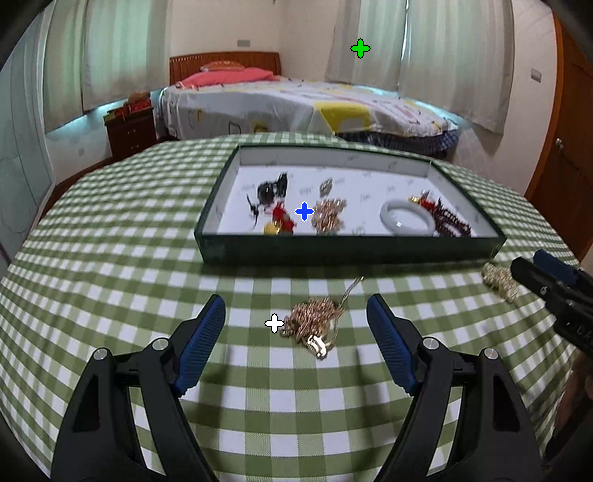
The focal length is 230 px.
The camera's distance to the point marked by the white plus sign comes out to 148 millimeters.
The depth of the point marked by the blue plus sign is 249 millimeters.
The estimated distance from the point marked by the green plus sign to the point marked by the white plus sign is 2189 millimeters.
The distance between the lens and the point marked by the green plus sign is 1403 millimeters.
